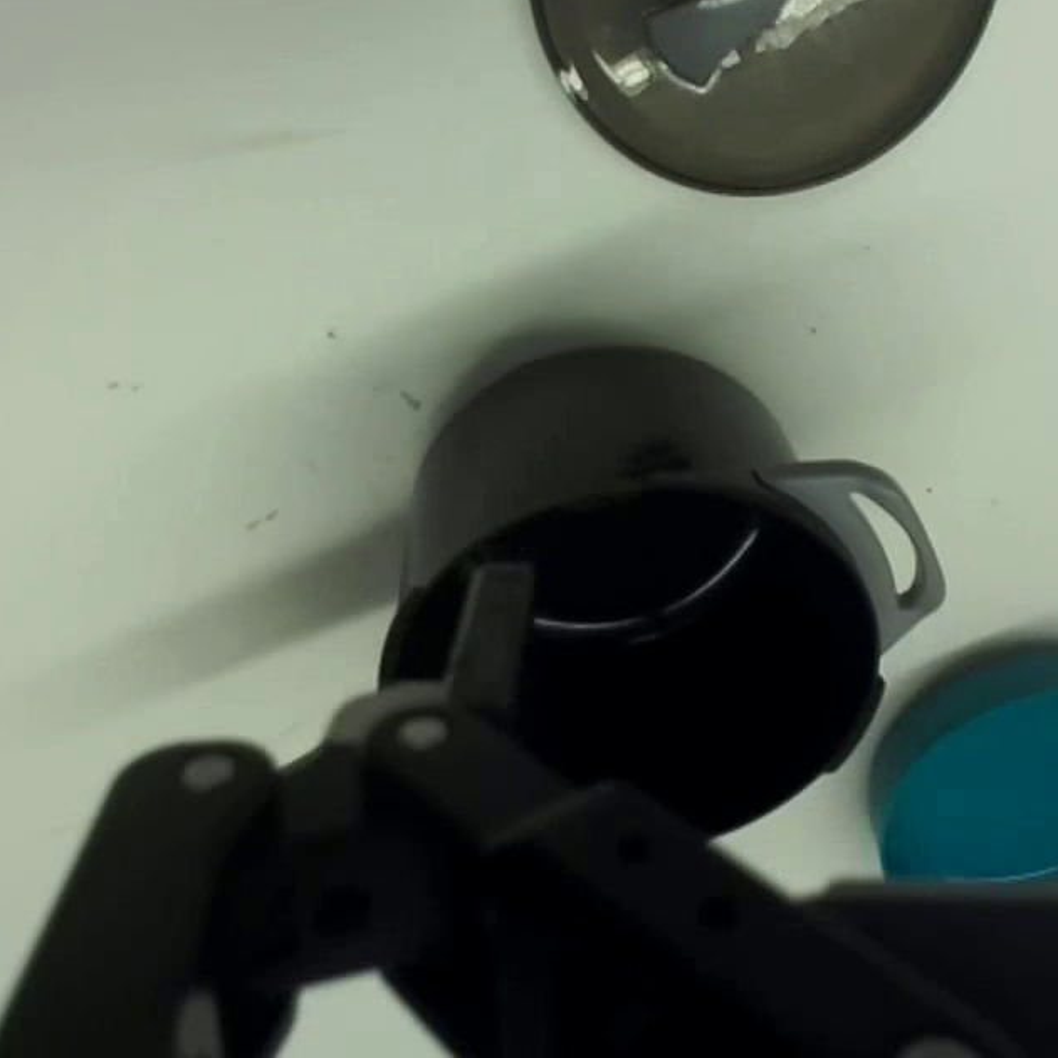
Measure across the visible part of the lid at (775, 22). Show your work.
Real size ≈ 11.1 cm
Endpoints: (534, 22), (986, 22)
Size in the image = 986 - 534 = 452 px
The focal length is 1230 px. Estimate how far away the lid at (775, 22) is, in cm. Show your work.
Depth = focal length × real size / size in the image = 1230 × 11.1 / 452 = 30.2 cm
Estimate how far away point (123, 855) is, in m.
0.10
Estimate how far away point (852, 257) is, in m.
0.33
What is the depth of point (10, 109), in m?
0.29
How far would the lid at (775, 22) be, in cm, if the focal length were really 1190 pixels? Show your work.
Depth = focal length × real size / size in the image = 1190 × 11.1 / 452 = 29.2 cm
